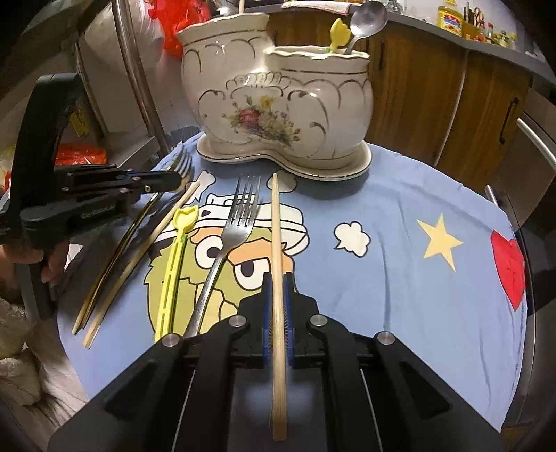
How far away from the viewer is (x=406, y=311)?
116 millimetres

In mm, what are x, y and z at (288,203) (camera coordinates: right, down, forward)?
(11, -21, 183)

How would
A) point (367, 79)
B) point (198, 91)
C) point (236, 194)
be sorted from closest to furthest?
point (367, 79) < point (198, 91) < point (236, 194)

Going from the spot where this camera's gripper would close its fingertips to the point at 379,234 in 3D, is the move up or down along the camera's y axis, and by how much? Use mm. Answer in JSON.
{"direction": "up", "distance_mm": 32}

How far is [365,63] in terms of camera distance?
4.17 inches

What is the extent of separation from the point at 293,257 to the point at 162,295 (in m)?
0.099

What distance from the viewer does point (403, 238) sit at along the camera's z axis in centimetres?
15.0

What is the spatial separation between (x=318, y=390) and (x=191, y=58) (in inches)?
9.77

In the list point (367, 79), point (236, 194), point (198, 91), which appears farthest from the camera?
point (236, 194)

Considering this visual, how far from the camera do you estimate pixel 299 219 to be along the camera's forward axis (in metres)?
0.171

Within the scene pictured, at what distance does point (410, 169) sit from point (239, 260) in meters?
0.199

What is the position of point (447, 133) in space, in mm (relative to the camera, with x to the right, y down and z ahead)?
(796, -438, 678)

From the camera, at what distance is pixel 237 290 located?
5.41 inches

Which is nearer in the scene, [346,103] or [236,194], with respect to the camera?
[346,103]

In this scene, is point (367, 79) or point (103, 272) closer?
point (367, 79)

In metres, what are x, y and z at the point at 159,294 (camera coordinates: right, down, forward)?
(-0.086, 0.049, 0.138)

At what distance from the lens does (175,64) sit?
65.2 cm

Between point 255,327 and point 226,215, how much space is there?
0.116 meters

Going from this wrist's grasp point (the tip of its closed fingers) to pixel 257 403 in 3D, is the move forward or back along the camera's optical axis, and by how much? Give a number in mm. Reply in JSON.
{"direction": "back", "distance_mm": 38}

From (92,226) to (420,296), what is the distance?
0.730ft

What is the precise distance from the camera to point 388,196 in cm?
17.5

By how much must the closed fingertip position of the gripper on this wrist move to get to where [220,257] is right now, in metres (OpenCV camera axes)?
(-0.042, -0.015, 0.024)

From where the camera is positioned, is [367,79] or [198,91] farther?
[198,91]

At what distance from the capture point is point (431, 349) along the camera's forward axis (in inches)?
3.75

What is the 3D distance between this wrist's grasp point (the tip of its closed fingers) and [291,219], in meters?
0.062

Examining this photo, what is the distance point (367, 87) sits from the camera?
0.124 m

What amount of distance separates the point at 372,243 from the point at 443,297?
73mm
